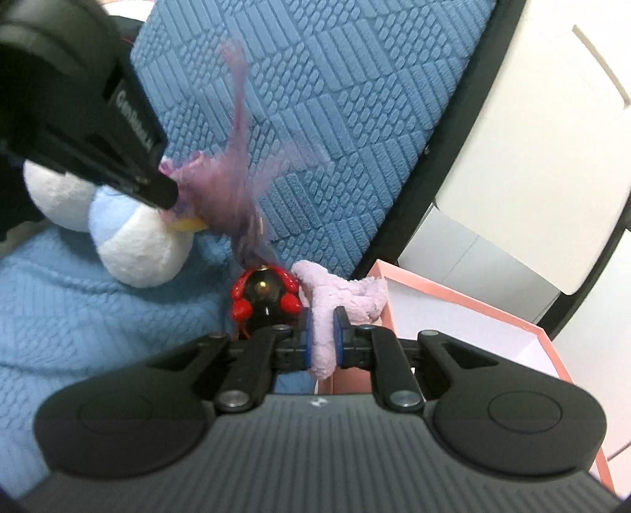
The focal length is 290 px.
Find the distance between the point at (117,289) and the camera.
roughly 21.5 cm
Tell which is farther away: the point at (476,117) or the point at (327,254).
the point at (327,254)
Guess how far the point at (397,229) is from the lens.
roughly 24.3 cm
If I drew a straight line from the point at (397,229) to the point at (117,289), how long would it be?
roughly 25.3 cm
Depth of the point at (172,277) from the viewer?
roughly 23.7 cm
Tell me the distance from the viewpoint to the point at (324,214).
roughly 26.3 cm
